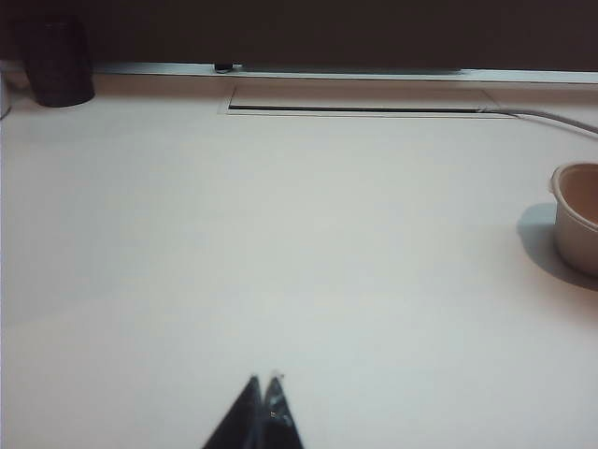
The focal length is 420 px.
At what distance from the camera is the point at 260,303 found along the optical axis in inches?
11.04

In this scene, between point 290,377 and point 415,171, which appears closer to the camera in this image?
point 290,377

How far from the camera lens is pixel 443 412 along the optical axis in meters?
0.222

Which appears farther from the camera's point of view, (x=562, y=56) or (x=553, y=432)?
(x=562, y=56)

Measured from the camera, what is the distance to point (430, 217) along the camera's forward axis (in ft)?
1.200

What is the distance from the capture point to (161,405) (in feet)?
0.727

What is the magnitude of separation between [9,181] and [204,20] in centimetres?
35.2

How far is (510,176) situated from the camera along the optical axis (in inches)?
16.78

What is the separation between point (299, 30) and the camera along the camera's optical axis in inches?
24.13

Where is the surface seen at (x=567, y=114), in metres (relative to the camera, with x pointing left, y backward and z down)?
(-0.345, -0.563, -0.147)

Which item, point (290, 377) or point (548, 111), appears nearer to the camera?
point (290, 377)

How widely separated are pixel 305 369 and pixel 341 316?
4.6 centimetres

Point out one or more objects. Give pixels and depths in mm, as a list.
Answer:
- dark cup [58, 64]: 520 mm

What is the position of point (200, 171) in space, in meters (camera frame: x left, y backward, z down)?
(0.105, -0.420, -0.053)

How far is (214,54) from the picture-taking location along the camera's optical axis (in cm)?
63.8

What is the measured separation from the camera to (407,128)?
0.515m

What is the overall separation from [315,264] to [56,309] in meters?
0.173

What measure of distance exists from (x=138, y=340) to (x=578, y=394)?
0.251 metres
